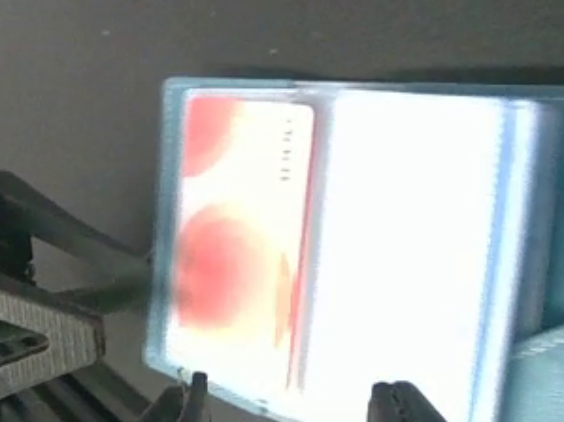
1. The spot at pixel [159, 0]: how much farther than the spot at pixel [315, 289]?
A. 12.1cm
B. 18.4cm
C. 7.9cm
C
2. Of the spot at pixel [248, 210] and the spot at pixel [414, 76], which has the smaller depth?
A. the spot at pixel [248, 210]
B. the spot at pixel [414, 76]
B
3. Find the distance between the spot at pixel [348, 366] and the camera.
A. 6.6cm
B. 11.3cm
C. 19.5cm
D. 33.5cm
C
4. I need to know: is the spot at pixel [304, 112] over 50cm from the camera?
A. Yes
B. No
B
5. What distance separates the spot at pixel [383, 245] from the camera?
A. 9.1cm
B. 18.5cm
B
